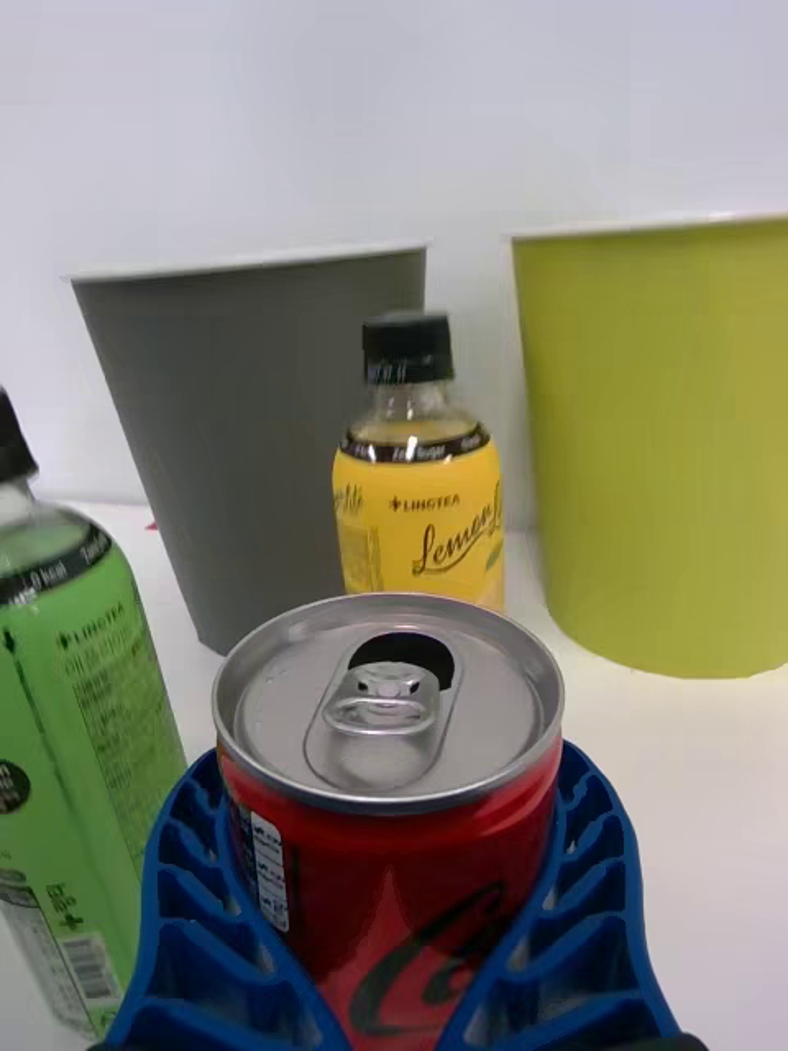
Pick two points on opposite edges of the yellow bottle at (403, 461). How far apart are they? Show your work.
Actual span ≈ 5.8 cm
Endpoints: (335, 461), (498, 461)
Span in the image = 498 − 335 = 163 px
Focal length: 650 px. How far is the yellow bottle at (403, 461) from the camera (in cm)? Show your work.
Depth = focal length × actual span ÷ span in the image = 650 × 5.8 ÷ 163 = 23.1 cm
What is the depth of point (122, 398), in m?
0.333
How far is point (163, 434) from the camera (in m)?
0.330
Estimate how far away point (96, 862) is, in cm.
17.8
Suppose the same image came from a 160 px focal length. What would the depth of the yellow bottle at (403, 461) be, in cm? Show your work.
Depth = focal length × actual span ÷ span in the image = 160 × 5.8 ÷ 163 = 5.7 cm
